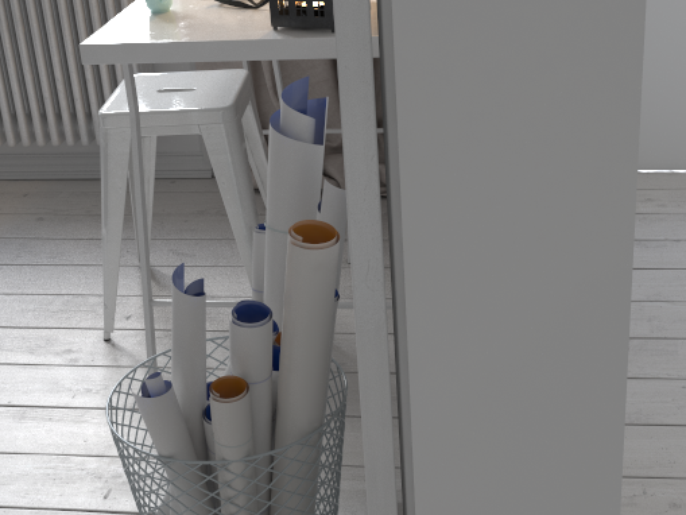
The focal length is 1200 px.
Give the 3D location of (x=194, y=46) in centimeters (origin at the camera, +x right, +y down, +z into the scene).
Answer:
(-26, -37, 210)

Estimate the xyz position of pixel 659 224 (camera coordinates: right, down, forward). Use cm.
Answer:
(83, -9, 315)

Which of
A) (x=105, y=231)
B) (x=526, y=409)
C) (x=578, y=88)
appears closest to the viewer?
(x=578, y=88)

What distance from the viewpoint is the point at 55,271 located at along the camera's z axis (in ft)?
10.3

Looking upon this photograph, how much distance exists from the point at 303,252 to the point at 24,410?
1168 millimetres

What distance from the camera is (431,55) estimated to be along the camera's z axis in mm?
1115

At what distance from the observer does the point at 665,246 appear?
9.95 ft

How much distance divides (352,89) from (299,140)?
622 millimetres

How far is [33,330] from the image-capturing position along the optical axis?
2.84 meters

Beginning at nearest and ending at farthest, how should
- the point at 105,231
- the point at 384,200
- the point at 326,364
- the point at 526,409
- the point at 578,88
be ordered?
the point at 578,88 → the point at 526,409 → the point at 326,364 → the point at 105,231 → the point at 384,200

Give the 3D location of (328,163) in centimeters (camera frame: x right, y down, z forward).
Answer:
(-4, -27, 341)

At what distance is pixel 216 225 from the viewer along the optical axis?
334 centimetres

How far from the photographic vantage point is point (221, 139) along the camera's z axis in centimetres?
259

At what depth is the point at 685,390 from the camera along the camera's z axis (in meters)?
2.41

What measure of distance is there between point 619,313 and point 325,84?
225 cm

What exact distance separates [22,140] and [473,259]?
106 inches

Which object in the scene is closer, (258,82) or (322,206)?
(322,206)

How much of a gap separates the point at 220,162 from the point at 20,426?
701mm

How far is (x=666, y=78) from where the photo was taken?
338cm

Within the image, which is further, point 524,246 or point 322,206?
point 322,206

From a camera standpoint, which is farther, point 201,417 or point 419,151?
point 201,417

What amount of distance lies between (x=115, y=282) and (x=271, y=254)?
99 cm

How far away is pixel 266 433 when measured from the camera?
5.67 feet
